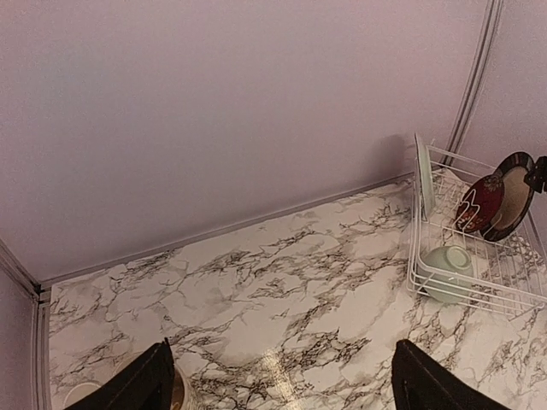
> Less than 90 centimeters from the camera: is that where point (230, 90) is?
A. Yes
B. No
A
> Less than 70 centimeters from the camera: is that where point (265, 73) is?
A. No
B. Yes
B
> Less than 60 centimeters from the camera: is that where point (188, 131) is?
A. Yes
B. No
A
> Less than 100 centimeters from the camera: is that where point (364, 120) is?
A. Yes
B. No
A
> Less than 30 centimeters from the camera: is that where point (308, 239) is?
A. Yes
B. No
B
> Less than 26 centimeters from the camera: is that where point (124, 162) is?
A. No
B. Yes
A
